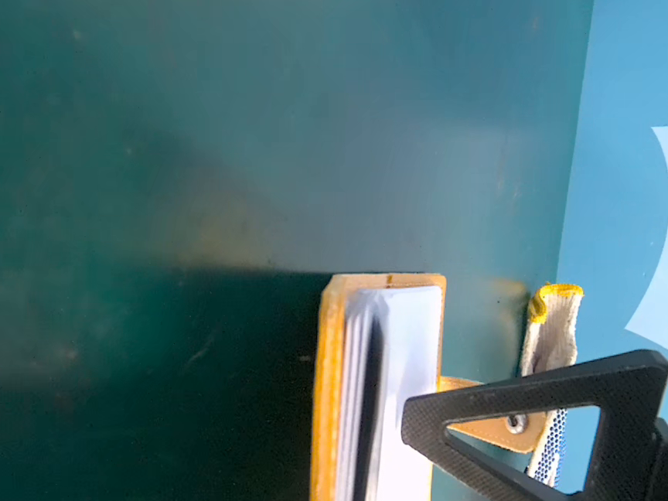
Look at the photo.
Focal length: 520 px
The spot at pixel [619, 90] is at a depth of 63.5 cm.
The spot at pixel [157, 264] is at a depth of 9.0 cm.
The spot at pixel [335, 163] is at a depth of 14.2 cm.
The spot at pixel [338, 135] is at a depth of 14.2 cm.
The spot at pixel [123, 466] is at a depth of 8.5 cm.
